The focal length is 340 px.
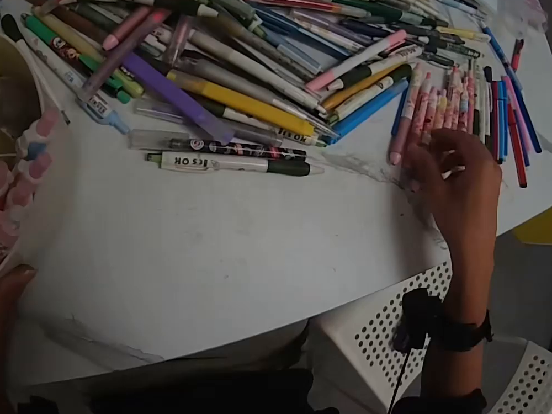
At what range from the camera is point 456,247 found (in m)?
0.269

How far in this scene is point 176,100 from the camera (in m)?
0.230

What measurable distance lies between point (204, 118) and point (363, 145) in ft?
0.499

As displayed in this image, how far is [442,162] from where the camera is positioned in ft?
1.067

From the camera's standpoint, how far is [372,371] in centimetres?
65.5

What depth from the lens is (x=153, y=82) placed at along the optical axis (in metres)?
0.226

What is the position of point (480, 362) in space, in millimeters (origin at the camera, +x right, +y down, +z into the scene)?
(218, 169, 291)

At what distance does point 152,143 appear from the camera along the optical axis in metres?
0.239

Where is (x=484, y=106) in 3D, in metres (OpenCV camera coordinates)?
(0.273, -0.133, 0.371)

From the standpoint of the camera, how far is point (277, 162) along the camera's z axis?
10.60 inches

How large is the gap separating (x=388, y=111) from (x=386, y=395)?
0.666 metres

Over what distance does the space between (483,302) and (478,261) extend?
0.049 m

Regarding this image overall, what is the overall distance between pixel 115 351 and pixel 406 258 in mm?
283

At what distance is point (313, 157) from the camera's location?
11.42 inches

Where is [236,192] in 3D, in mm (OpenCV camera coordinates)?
(-31, -11, 265)

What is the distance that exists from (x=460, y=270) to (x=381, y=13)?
0.895 feet

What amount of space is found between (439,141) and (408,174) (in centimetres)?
5.0

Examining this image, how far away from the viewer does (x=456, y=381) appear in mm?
286
